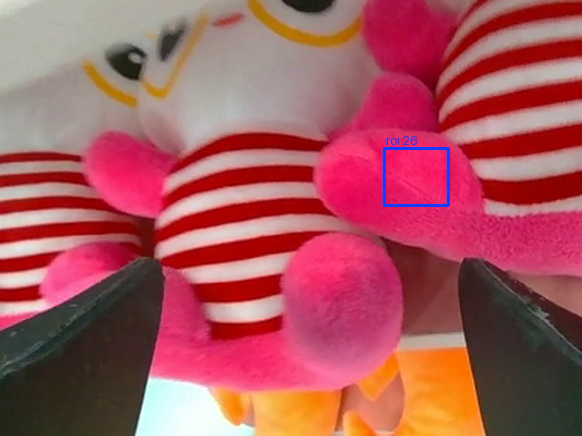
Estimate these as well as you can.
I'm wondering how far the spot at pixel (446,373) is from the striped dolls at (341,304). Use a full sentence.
distance from the striped dolls at (341,304) to the spot at pixel (446,373) is roughly 16.9 cm
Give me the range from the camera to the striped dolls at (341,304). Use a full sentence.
Measured from the camera, the striped dolls at (341,304) are 16.7 cm away.
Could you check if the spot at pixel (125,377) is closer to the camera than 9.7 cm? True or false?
False
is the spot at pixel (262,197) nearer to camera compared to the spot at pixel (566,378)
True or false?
False
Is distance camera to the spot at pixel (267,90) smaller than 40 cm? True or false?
True
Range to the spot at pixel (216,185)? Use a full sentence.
The camera is separated from the spot at pixel (216,185) by 20.3 cm.
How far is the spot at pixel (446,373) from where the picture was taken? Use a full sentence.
The camera sees the spot at pixel (446,373) at a depth of 31.1 cm.
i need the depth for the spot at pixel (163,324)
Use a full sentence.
The scene depth at the spot at pixel (163,324) is 18.8 cm.
